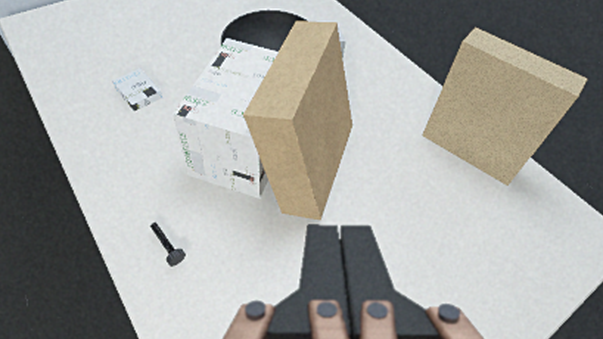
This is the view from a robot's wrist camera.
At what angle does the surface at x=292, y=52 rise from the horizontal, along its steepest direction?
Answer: About 15 deg
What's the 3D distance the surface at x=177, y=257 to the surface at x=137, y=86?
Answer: About 26.0 cm
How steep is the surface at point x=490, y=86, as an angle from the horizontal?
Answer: About 90 deg
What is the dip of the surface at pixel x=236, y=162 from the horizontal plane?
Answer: About 90 deg
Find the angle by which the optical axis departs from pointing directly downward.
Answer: About 35 deg
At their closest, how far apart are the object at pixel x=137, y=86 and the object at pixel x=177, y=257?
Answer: About 17.9 cm
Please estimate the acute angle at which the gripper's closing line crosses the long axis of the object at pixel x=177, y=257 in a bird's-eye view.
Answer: About 49 deg
